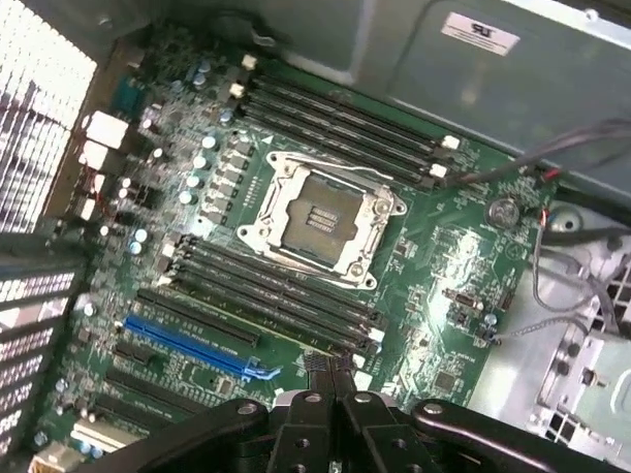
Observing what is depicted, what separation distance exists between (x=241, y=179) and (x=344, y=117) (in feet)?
0.275

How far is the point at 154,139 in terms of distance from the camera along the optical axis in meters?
0.289

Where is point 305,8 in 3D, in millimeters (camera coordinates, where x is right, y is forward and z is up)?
(-6, 221, 123)

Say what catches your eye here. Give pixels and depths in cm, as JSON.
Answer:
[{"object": "empty CPU socket", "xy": [314, 215], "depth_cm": 28.5}, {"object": "ram", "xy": [288, 321], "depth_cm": 28.5}, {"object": "motherboard", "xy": [453, 251], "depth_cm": 28.6}]

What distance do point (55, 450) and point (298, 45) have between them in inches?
12.85

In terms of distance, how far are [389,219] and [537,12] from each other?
0.161m

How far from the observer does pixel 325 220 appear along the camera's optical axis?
28.5 cm

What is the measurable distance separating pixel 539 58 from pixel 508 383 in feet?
0.749

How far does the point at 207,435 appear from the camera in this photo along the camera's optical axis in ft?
0.284

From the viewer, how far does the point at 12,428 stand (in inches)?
10.73

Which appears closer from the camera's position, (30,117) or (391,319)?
(30,117)

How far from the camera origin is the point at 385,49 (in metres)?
0.224

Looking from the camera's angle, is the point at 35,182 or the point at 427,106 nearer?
the point at 35,182

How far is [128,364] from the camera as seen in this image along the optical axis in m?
0.288

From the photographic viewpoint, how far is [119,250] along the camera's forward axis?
11.38 inches

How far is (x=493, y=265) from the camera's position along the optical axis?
286mm

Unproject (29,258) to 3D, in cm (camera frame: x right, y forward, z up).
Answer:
(-17.1, 23.7, -1.3)
